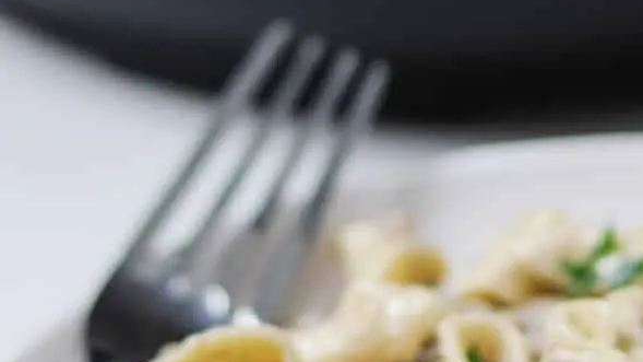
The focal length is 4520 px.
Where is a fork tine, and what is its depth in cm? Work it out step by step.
Position in the image: (324, 181)
Opposite edges: (260, 317), (376, 61)
Apparent size = √((376 - 260)² + (317 - 61)²) = 281 px
True size ≈ 4.5 cm
Distance = focal length · true size / apparent size = 4520 · 4.5 / 281 = 72.4 cm
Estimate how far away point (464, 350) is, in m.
0.677
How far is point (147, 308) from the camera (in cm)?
69.6
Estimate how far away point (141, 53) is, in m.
0.813
